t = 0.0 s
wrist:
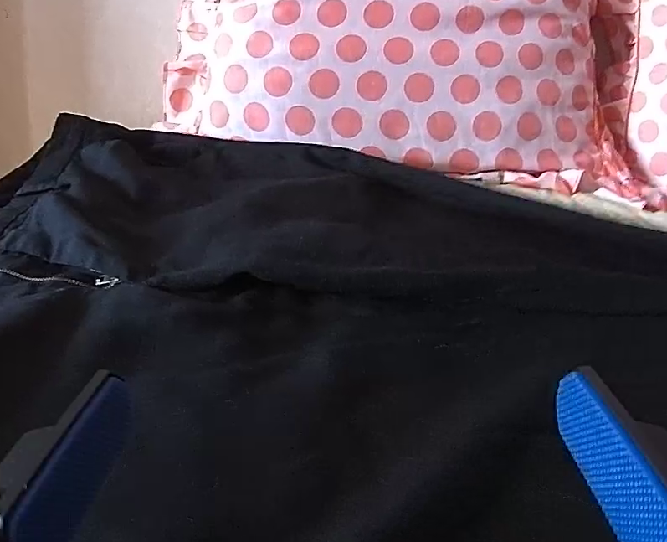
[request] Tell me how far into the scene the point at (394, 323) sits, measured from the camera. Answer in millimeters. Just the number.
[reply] 255
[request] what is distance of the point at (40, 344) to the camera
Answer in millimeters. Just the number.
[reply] 215
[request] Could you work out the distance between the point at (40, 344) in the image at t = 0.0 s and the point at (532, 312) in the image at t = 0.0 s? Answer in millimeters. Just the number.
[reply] 254
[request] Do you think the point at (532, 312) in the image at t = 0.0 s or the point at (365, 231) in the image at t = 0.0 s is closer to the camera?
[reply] point at (532, 312) in the image at t = 0.0 s
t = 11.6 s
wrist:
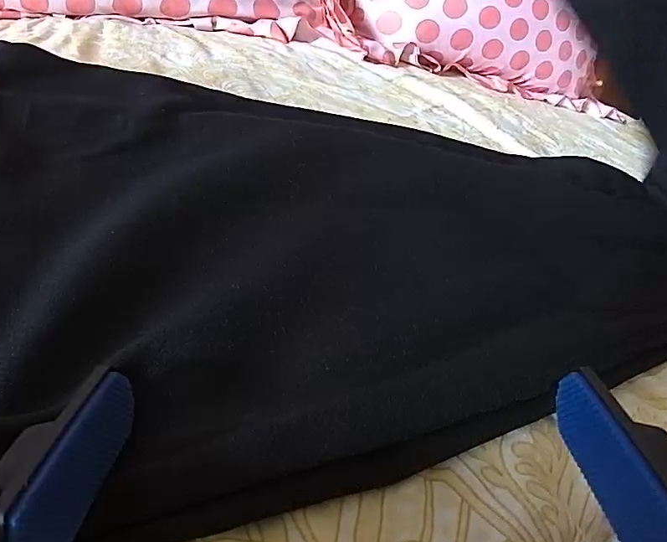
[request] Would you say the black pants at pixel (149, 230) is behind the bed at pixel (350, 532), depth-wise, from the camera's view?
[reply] Yes.
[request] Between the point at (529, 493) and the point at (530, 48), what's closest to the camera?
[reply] point at (529, 493)
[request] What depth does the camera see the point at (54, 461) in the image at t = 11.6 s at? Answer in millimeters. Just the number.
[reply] 75
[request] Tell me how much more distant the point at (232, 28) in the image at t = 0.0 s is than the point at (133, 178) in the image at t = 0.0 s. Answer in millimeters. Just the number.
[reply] 64
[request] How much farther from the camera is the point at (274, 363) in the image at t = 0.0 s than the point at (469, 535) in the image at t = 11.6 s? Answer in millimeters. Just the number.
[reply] 115
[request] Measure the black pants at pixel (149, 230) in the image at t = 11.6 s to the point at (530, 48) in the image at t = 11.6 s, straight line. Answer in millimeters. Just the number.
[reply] 550
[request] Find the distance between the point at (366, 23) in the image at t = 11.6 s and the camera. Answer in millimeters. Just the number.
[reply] 514
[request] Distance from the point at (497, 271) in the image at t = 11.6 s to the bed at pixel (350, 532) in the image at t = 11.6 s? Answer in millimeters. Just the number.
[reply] 123
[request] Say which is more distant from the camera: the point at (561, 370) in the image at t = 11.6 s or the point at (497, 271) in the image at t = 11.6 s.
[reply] point at (497, 271) in the image at t = 11.6 s
